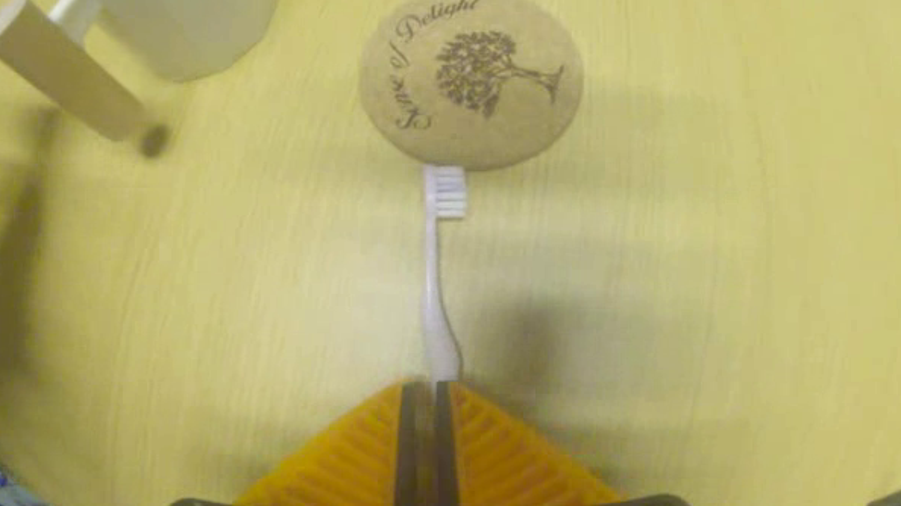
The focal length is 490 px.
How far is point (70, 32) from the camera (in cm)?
10.2
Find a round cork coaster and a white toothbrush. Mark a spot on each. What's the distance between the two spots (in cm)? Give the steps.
Round cork coaster: at (469, 67), depth ≈ 16.8 cm
White toothbrush: at (443, 178), depth ≈ 15.4 cm
Gap in the image plane ≈ 4.6 cm
Depth gap = 16.8 - 15.4 = 1.4 cm
Total distance = sqrt(gap in the image plane^2 + depth gap^2) = sqrt(4.6^2 + 1.4^2) = 4.8 cm
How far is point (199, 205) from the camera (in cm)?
15.8
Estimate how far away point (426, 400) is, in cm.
13.5
